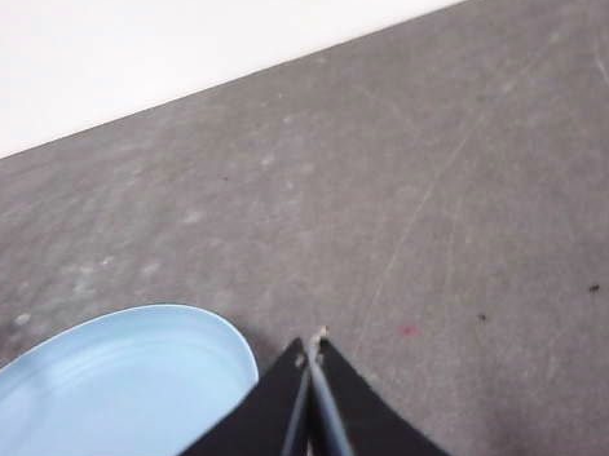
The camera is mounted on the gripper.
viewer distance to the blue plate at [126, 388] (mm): 326
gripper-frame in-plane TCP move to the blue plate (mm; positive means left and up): [102, -122]
